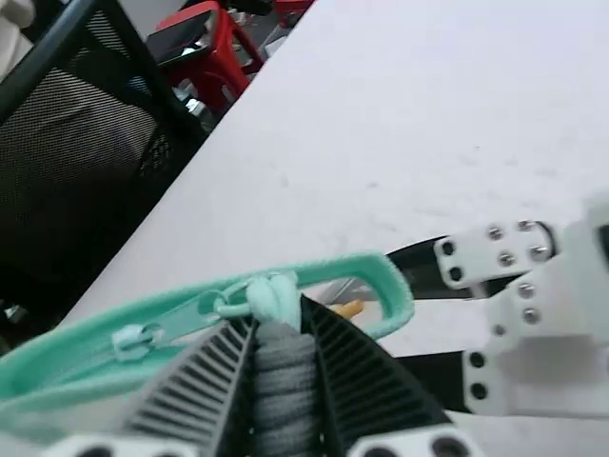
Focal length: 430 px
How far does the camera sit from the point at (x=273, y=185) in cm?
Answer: 49.1
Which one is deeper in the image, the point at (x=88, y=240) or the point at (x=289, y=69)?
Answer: point at (x=88, y=240)
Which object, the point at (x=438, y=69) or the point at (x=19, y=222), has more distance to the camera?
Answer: point at (x=19, y=222)
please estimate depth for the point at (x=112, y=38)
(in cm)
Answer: 59.9
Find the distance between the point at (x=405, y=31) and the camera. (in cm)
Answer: 53.2
